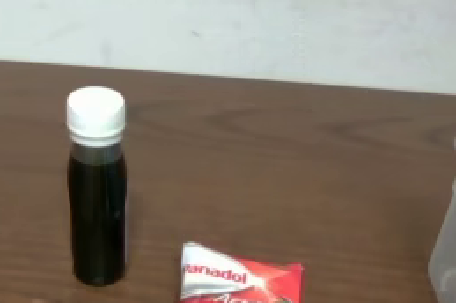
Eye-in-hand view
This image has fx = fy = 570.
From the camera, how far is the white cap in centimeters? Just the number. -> 28.9
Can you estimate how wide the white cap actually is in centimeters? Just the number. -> 2.8
